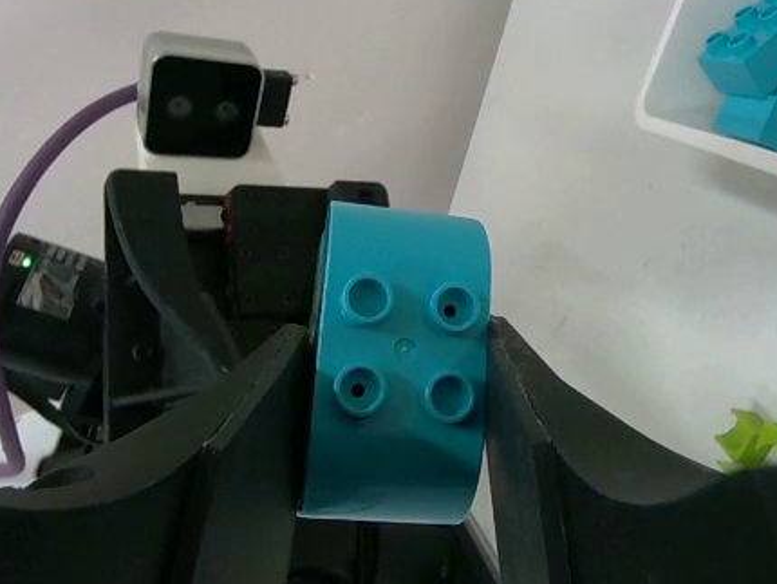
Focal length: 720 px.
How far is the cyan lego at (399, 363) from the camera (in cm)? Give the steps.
Actual size ≈ 5.7 cm
Endpoints: (389, 521), (409, 213)
Size in pixels = √((409 − 389)² + (521 − 213)²) = 309 px
Distance from the camera = focal length × actual size ÷ size in pixels = 720 × 5.7 ÷ 309 = 13.3 cm
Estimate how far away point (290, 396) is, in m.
0.115
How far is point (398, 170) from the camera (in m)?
0.777
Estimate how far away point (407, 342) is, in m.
0.128
